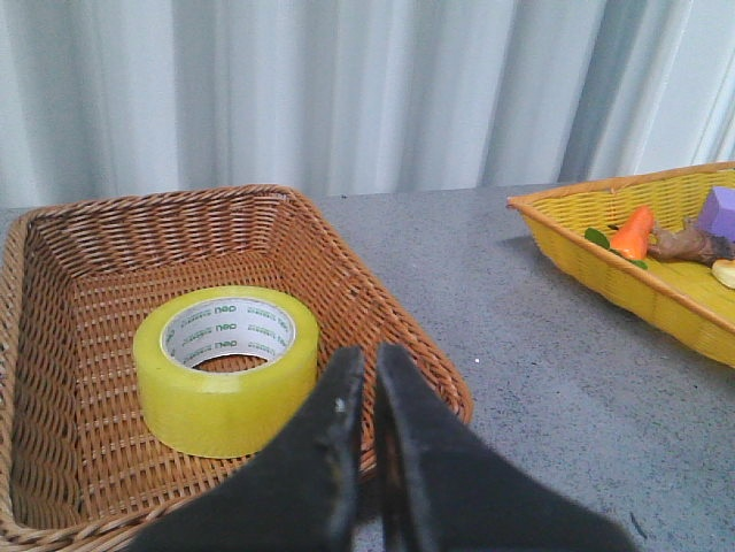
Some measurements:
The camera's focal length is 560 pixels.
What's the camera's distance to the spot at pixel x=268, y=114? Reply in plain English.
Answer: It's roughly 66.5 cm from the lens.
What's the camera's distance to the spot at pixel x=386, y=404? Reply in plain English.
Answer: It's roughly 9.0 cm from the lens.
What's the camera's distance to the brown wicker basket at x=379, y=334? Reply in plain English.
Answer: It's roughly 37.8 cm from the lens.
What's the camera's distance to the spot at pixel x=563, y=151? Reply in plain English.
Answer: It's roughly 81.0 cm from the lens.
What's the camera's distance to the spot at pixel x=670, y=317? Reply in plain English.
Answer: It's roughly 45.5 cm from the lens.
What's the camera's distance to the spot at pixel x=176, y=142? Reply in plain English.
Answer: It's roughly 63.2 cm from the lens.
In this image, is the spot at pixel x=668, y=505 over 50 cm away from the camera?
Answer: No
